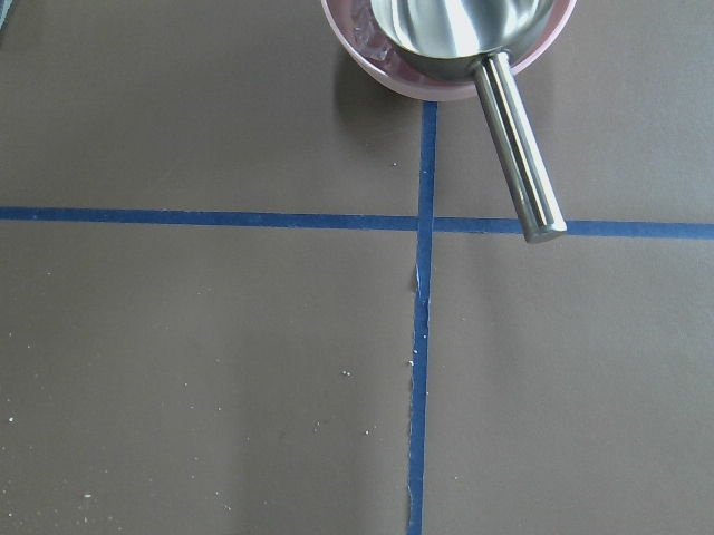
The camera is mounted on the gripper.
If I'm looking through this camera, how far away is the spot at pixel <550, 501>?
A: 0.590 m B: 0.336 m
B

depth of the spot at pixel <336, 240>
A: 1.347 m B: 0.696 m C: 0.360 m
C

Does the spot at pixel <241, 490> sit beyond the 0.2 m mark from the camera?
A: Yes B: No
A

